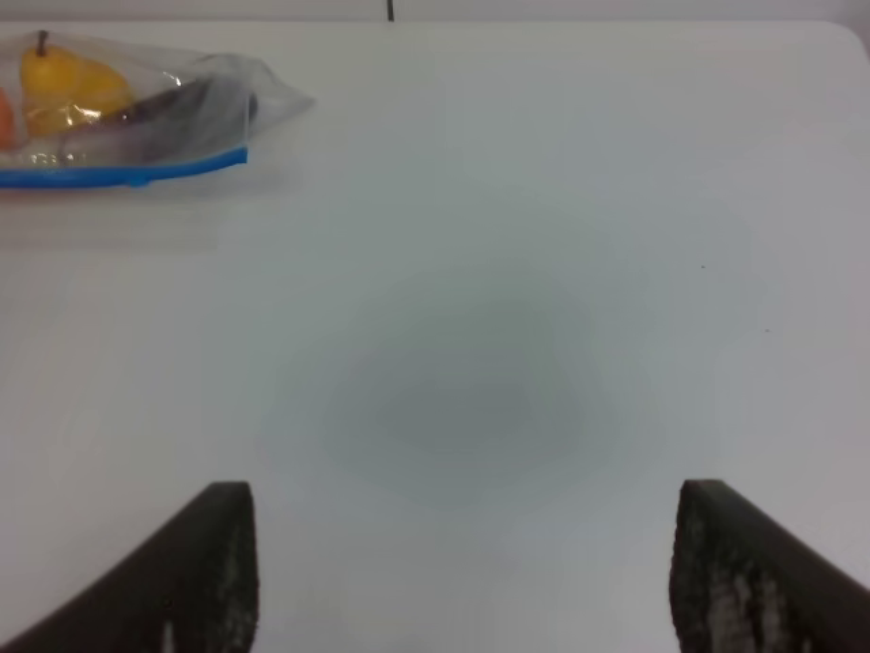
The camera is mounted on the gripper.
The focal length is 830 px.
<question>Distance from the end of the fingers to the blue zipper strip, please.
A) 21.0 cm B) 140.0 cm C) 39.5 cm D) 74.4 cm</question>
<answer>C) 39.5 cm</answer>
